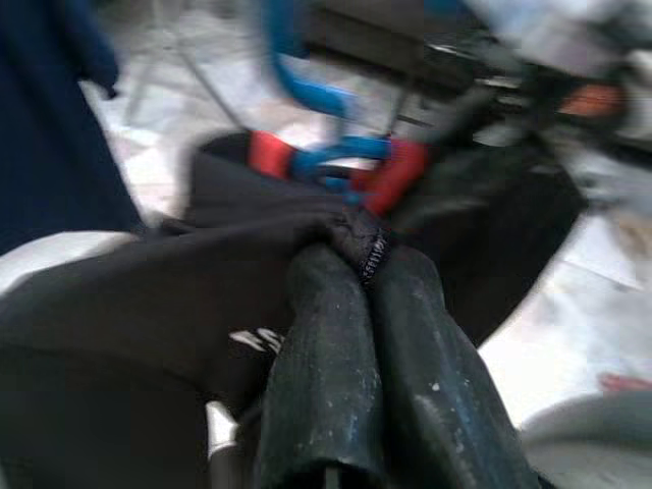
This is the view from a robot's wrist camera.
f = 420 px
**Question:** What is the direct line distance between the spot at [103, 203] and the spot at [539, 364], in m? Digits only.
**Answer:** 0.936

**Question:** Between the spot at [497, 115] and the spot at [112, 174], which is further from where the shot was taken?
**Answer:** spot at [112, 174]

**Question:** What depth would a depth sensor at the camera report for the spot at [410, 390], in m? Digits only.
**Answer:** 0.056

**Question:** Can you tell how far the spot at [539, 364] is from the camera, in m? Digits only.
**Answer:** 0.881

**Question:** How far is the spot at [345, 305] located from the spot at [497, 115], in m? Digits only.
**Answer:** 0.142

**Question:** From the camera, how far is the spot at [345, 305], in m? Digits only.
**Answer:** 0.067

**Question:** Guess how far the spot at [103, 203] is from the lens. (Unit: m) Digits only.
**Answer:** 0.739

